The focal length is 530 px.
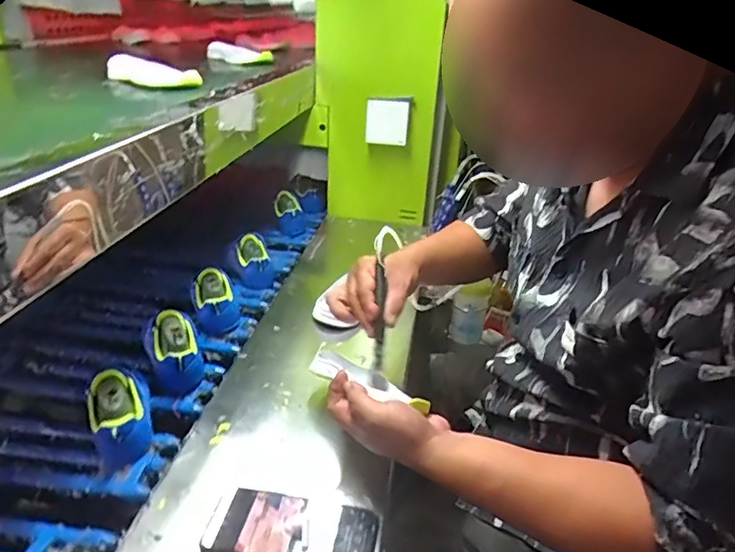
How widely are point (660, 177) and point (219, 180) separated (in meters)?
0.930

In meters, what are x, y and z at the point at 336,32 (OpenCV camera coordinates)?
(-0.069, -0.536, 1.170)

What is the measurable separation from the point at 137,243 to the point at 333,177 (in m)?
0.455

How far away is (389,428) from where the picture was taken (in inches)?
19.78

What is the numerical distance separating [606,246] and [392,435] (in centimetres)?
28.1

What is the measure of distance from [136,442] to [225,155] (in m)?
0.777

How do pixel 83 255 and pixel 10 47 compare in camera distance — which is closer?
pixel 83 255

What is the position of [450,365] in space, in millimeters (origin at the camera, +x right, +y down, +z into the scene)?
(154, 167, 987)

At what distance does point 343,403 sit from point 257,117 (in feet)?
2.682

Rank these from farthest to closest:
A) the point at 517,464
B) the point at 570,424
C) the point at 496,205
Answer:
1. the point at 496,205
2. the point at 570,424
3. the point at 517,464

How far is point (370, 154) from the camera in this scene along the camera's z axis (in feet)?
3.786

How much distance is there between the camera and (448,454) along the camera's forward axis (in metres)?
0.505

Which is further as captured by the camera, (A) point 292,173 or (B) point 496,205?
(A) point 292,173

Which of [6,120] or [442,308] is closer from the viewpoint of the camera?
[442,308]

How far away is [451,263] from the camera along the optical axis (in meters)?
0.775

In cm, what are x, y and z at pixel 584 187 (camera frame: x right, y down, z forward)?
(25.2, -10.2, 61.7)

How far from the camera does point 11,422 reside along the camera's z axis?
0.689 meters

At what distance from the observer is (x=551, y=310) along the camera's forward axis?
611mm

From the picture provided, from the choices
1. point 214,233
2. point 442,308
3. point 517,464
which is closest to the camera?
point 517,464

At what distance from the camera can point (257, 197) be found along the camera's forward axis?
121.3 cm

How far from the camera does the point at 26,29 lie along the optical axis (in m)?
1.224

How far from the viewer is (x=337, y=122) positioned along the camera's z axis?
114.8 cm

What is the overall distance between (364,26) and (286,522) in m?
0.969
